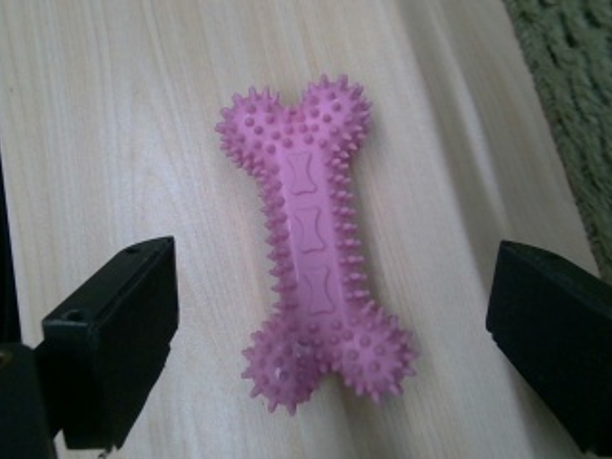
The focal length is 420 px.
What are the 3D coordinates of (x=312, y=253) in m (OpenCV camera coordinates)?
(0.002, 0.008, 0.141)

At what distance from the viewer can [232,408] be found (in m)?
0.161

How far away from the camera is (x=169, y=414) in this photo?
6.37 inches

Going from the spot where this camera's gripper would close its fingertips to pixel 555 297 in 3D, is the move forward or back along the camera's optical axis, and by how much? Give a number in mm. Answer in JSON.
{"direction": "back", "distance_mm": 37}

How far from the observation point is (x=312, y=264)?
14.0 cm

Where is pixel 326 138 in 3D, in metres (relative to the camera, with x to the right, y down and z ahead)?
(0.007, -0.033, 0.150)

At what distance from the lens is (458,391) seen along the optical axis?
0.515 feet

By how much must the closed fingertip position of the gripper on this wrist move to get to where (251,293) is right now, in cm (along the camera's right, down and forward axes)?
(-2.7, 1.9, 5.6)

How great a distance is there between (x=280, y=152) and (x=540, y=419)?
0.136 m

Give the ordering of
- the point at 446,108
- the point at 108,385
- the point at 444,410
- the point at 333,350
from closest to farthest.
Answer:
1. the point at 108,385
2. the point at 333,350
3. the point at 444,410
4. the point at 446,108

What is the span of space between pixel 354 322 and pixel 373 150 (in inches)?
2.99

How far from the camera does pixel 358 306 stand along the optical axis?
13.9 cm

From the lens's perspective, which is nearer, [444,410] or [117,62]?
[444,410]

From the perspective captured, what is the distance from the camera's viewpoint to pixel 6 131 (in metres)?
0.188

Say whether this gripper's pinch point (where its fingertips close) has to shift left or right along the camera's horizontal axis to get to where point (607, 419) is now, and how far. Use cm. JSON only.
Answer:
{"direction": "right", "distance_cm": 4.2}

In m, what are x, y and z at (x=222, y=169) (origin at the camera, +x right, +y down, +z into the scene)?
(-0.036, -0.026, 0.178)

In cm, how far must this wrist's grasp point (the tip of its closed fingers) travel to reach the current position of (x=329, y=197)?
3.8

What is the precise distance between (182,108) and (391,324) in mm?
128

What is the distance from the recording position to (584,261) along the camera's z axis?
0.530ft

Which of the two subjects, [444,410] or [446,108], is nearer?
[444,410]

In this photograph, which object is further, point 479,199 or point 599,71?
point 479,199

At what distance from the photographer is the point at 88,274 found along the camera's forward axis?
6.83 inches

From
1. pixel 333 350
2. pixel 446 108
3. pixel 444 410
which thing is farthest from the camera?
pixel 446 108

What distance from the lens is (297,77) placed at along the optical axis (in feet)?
0.603

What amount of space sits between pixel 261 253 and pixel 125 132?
0.274 ft

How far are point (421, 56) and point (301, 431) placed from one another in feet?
0.533

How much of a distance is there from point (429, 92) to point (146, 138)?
0.411ft
